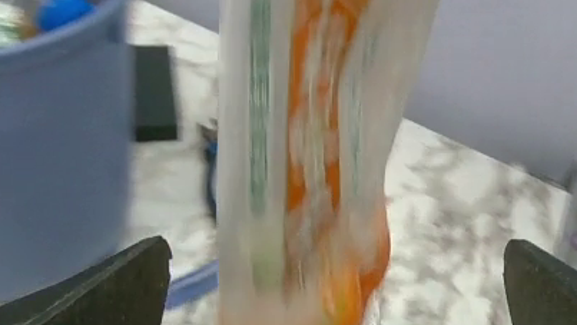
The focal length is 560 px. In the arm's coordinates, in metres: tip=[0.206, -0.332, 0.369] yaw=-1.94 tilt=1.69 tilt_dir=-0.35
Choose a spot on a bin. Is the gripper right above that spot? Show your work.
Bin: pixel (17, 132)
Where the gripper would land: below the image
Gap right in the image ≈ -0.177 m
Gap up in the image ≈ 0.169 m
Image right, in the arm's axes = (cos(yaw), sin(yaw)) = (cos(-1.94), sin(-1.94)) = (-0.361, -0.933)
Image up, in the arm's axes = (-sin(yaw), cos(yaw)) = (0.933, -0.361)
Move = gap right × image right + gap up × image up = -0.177 × (-0.361, -0.933) + 0.169 × (0.933, -0.361) = (0.222, 0.104) m
Goal = tip + move = (0.206, -0.332) + (0.222, 0.104) = (0.428, -0.228) m
Distance to move = √(0.222² + 0.104²) = 0.245 m
Lined up (within 0.02 m)? 0.245 ≥ 0.02, so no
